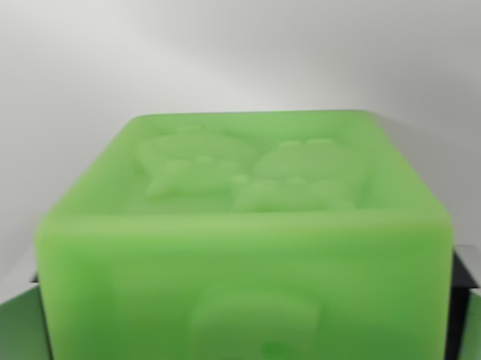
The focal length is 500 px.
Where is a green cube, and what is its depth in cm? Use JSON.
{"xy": [265, 236], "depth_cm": 7.0}
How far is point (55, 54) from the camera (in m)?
0.105
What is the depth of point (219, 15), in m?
0.103
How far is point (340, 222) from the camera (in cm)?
7.0
